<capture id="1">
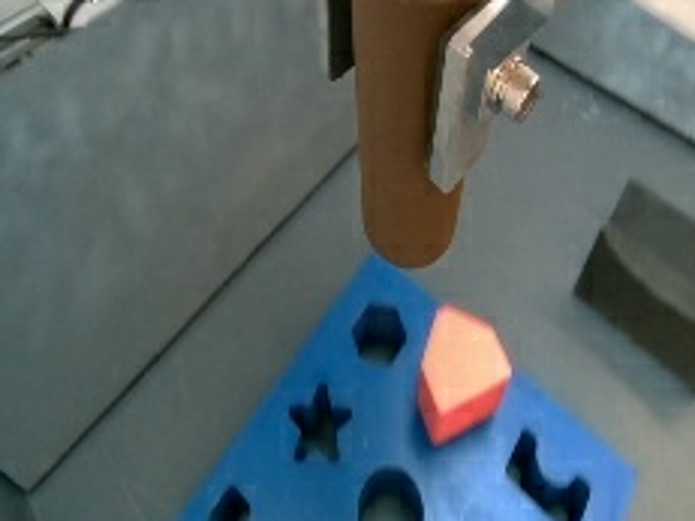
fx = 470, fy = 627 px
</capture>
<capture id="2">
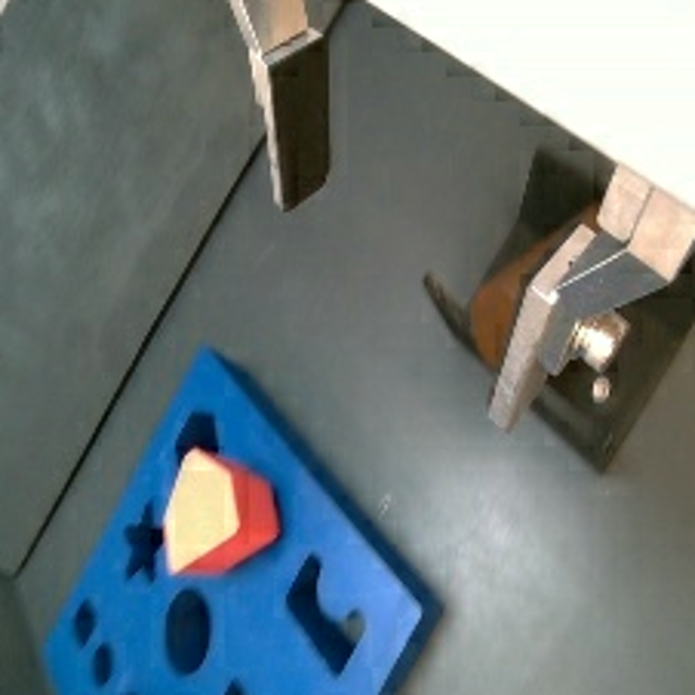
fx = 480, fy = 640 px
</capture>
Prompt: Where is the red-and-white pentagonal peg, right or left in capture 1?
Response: Right.

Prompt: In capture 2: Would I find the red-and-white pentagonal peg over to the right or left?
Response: Left.

